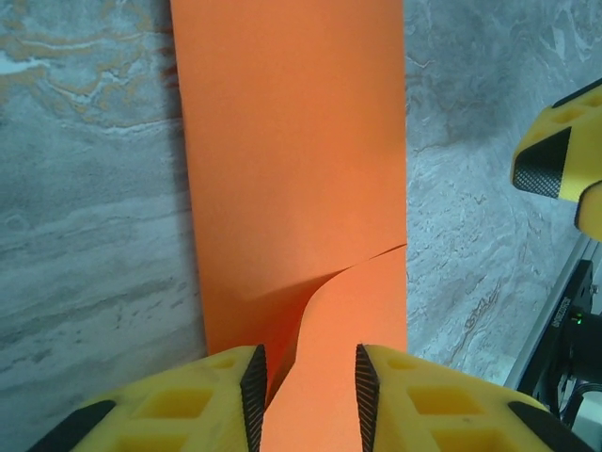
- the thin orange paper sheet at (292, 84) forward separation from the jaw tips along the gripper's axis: 4 centimeters
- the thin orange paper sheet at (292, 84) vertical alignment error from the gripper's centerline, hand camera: Up by 6 centimeters
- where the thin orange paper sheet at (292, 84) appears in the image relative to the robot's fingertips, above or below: Above
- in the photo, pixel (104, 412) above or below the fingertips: Below
